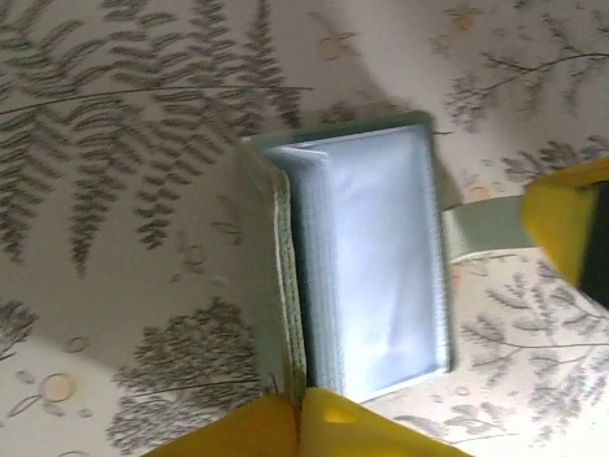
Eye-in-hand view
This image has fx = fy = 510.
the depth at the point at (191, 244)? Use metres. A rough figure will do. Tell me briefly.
Relative to the camera, the point at (191, 244) sits at a depth of 0.16 metres.

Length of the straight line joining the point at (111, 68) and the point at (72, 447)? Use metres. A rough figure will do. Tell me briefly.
Measured point to point, the point at (111, 68) and the point at (72, 447) are 0.12 metres apart.

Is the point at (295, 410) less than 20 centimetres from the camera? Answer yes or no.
Yes

